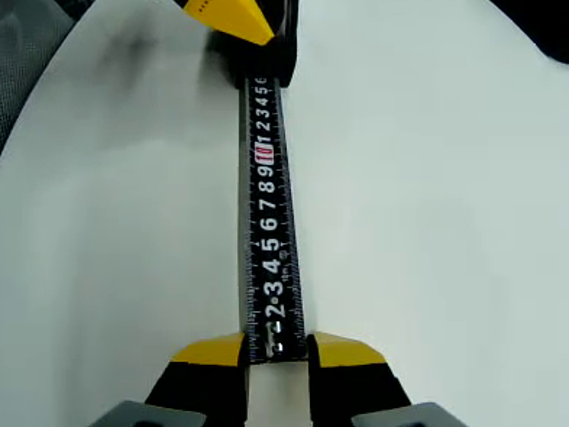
Input: Do you think point x=81, y=391 or point x=507, y=219 is closer to the camera? Reply in plain English.
Output: The nearer to the camera, of point x=81, y=391 and point x=507, y=219, is point x=81, y=391.
Input: Which is nearer in depth, point x=107, y=307 or point x=400, y=3? Reply in plain English.
Output: When point x=107, y=307 and point x=400, y=3 are compared by distance to the camera, the closer is point x=107, y=307.
Input: Distance of the case seen at x=268, y=15 from the lens? (Unit: cm) Round it. Reply in plain English.
Output: Measured from the camera, the case seen at x=268, y=15 is 15 cm away.
Input: Tell me the distance between the camera and the blade seen at x=268, y=214. (Unit: cm) Round it. Reply in plain English.
Output: From where the picture was taken, the blade seen at x=268, y=214 is about 14 cm away.
Input: From where this photo was taken, how far away is point x=258, y=138? (Unit: cm) Round it. Reply in plain English.
Output: The depth of point x=258, y=138 is 16 cm.
Input: Point x=154, y=174 is how far from the camera? (Unit: cm) Round it. Reply in plain English.
Output: The distance between the lens and point x=154, y=174 is 16 cm.
